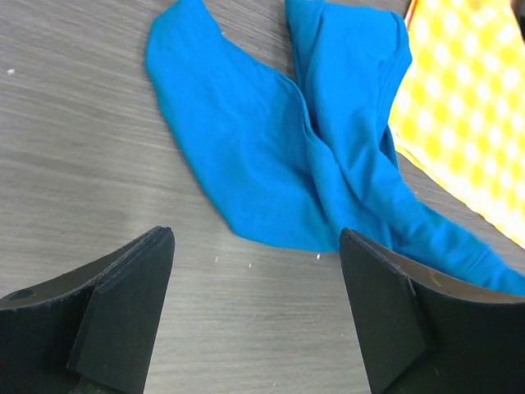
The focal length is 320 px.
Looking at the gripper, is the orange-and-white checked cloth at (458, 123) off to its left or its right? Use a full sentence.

The orange-and-white checked cloth at (458, 123) is positioned to the gripper's right.

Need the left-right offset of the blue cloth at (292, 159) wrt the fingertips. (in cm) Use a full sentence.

The TCP must translate sideways to align with the blue cloth at (292, 159), by 3.2 cm right.

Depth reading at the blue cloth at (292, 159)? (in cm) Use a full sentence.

Relative to the camera, the blue cloth at (292, 159) sits at a depth of 30.0 cm.

